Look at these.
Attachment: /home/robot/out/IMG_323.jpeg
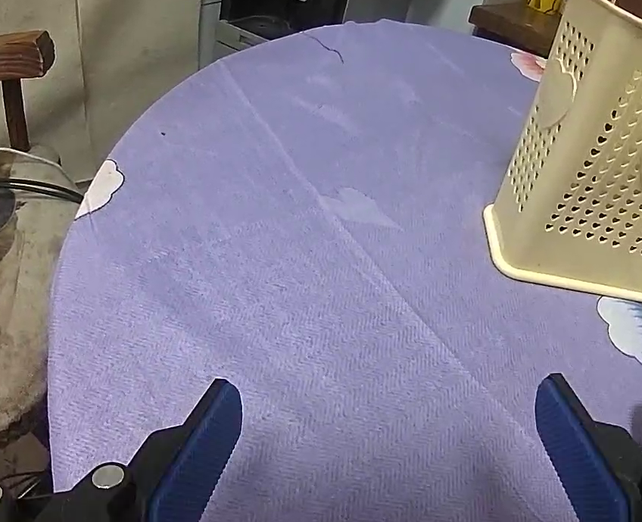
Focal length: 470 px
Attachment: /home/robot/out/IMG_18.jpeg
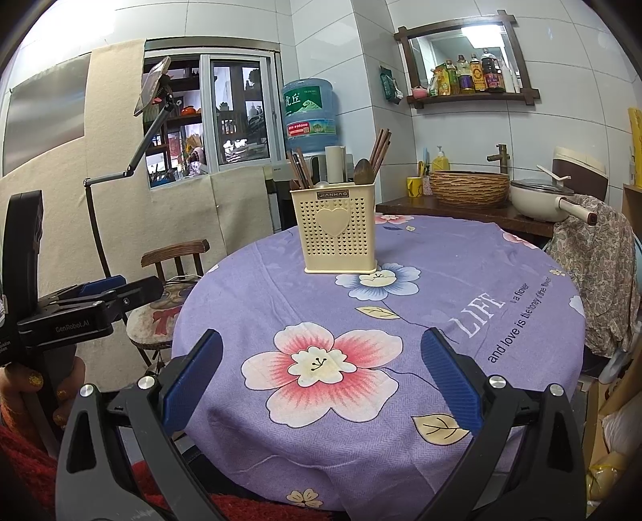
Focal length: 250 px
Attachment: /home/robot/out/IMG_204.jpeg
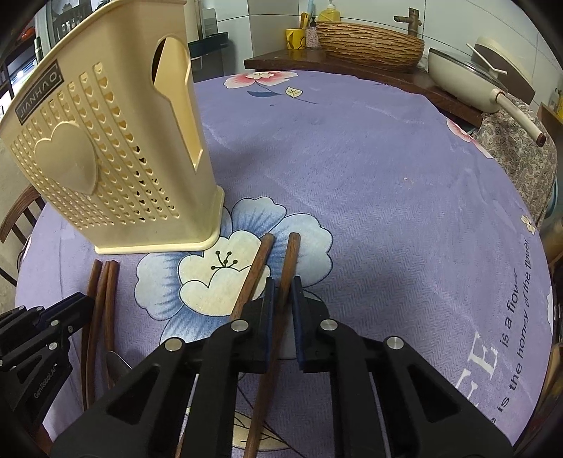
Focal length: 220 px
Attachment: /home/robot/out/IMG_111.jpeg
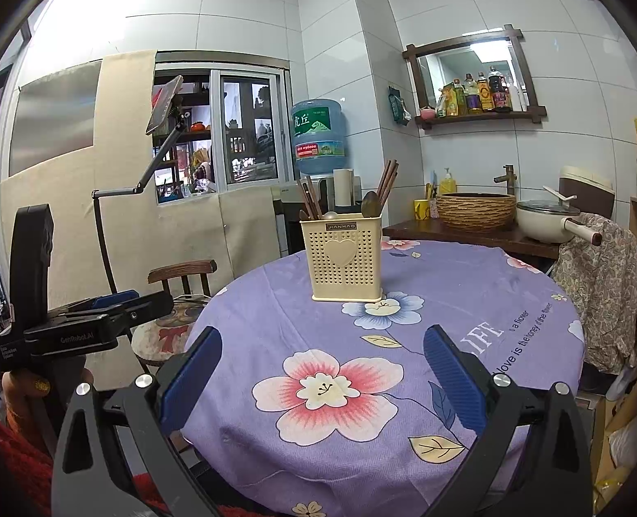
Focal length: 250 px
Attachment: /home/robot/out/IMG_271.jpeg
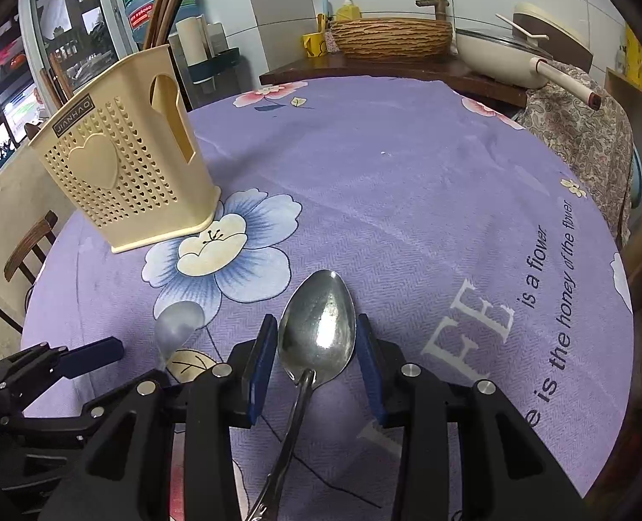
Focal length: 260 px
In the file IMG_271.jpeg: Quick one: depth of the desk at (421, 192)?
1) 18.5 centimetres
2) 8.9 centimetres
1)
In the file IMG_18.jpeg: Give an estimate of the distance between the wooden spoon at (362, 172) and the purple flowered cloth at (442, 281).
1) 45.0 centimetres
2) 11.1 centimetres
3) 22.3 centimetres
3)
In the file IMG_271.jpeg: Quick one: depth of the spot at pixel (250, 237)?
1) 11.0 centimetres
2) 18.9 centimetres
2)
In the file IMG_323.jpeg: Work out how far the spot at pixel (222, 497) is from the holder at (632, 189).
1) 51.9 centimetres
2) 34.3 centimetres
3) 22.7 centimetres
3)
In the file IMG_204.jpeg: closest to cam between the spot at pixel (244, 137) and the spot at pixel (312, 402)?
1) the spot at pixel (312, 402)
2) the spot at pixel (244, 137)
1)
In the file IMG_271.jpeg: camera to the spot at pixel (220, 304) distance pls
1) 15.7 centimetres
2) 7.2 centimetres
1)
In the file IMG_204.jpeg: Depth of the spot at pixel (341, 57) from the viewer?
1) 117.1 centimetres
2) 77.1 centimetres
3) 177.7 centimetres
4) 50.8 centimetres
4)
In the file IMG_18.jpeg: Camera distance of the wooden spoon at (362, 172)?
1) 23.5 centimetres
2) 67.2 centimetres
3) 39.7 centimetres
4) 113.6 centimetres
3)
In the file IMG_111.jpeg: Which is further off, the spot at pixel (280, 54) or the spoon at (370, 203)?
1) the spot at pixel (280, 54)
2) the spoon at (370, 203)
1)
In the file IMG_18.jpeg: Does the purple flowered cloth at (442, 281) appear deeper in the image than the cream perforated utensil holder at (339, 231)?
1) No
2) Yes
1)
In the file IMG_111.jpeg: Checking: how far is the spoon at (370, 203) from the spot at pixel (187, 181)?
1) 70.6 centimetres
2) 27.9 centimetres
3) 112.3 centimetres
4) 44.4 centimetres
3)
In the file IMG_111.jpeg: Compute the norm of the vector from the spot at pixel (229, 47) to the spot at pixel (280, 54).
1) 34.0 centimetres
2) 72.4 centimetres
1)
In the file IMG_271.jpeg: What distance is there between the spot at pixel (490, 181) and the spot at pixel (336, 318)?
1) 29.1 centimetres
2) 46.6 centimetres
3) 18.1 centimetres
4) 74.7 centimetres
3)
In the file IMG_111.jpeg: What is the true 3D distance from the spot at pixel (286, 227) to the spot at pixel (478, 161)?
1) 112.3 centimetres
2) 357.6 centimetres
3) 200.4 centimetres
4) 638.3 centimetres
1)
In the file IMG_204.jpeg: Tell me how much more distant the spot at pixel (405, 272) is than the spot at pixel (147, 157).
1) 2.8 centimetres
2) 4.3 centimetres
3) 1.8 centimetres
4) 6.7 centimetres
2)
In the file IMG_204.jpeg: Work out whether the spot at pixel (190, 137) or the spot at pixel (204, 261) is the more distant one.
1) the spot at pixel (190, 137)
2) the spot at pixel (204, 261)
2)
